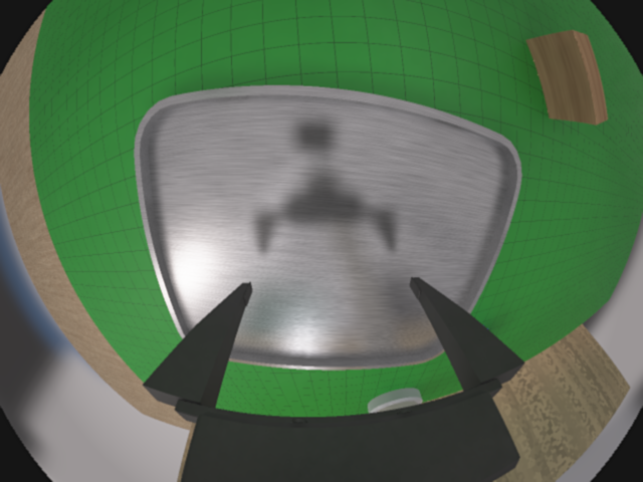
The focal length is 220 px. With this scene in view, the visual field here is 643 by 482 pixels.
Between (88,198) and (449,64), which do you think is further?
(88,198)

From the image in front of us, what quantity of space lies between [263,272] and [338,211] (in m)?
0.074

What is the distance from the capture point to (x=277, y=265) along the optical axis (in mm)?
168

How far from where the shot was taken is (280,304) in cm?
18.5

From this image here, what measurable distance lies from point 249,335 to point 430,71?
27.3cm

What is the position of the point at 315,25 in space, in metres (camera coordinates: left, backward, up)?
(0.004, -0.097, 0.138)

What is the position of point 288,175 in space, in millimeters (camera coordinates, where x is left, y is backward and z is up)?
(21, -139, 42)

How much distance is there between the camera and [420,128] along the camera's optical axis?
0.126 meters

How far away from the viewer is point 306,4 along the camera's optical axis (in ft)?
0.289

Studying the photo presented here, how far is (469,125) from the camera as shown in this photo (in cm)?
11.4

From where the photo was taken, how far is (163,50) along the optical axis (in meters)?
0.092

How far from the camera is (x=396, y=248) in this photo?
0.539 ft

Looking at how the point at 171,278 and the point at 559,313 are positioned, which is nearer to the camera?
the point at 171,278

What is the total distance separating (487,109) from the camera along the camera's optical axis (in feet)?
0.389

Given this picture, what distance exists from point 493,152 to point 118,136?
0.304m

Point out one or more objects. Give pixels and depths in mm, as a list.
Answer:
- tray (320,218): 152 mm

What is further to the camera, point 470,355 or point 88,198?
point 88,198
